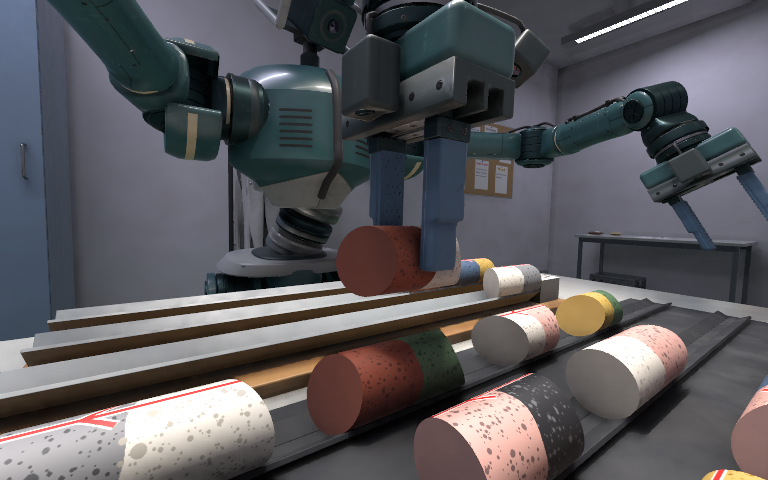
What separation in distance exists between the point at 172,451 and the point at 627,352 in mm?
250

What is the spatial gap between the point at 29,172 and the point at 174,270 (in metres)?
0.84

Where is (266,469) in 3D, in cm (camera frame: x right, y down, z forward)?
(-5.5, 10.7, 15.6)

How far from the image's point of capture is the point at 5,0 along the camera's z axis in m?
1.16

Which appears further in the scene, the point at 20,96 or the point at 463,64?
the point at 20,96

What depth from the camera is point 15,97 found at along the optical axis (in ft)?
3.90

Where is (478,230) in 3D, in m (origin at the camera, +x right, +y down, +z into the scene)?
(0.982, -0.099, 3.475)

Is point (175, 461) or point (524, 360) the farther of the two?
point (524, 360)

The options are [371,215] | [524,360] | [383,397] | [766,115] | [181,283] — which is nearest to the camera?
[383,397]

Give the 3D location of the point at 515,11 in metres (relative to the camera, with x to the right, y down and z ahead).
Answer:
(1.184, -2.058, 3.013)

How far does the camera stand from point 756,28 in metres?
2.79

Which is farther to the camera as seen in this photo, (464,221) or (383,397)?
(464,221)

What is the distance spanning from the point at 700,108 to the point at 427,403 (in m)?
4.29

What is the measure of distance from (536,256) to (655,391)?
429.1 centimetres

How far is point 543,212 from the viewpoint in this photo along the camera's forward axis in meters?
4.17

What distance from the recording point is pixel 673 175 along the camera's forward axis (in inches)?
18.34

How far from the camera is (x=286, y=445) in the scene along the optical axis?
180mm

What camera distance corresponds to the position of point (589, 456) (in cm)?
17.0

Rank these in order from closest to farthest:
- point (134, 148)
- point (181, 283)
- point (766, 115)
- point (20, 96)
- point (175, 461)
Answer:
point (175, 461) → point (20, 96) → point (134, 148) → point (181, 283) → point (766, 115)

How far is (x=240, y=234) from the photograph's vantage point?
1945 millimetres

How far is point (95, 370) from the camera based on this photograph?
0.22 m

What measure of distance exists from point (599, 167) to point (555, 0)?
1822 mm

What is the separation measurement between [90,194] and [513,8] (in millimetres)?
3454
